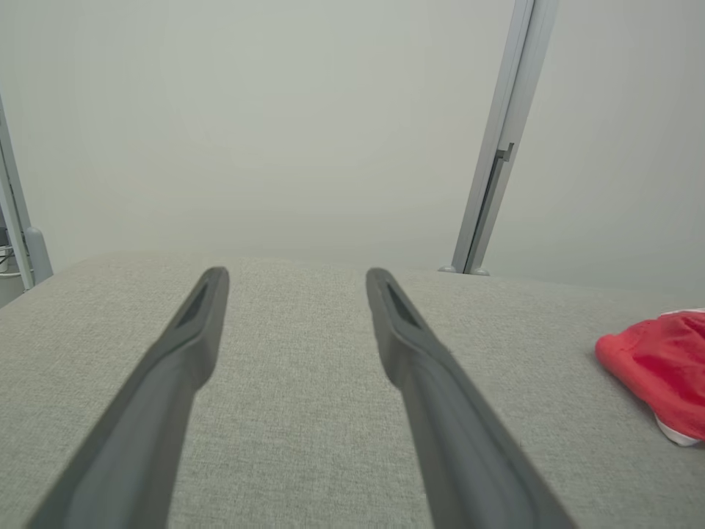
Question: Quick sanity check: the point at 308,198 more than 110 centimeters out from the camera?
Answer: no

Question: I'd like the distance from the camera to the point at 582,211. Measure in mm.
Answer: 747

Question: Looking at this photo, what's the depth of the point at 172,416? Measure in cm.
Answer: 6.5

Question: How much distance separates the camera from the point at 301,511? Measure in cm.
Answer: 19.5

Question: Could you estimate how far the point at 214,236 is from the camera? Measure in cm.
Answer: 75.9

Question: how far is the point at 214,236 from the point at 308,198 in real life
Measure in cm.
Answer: 22.9

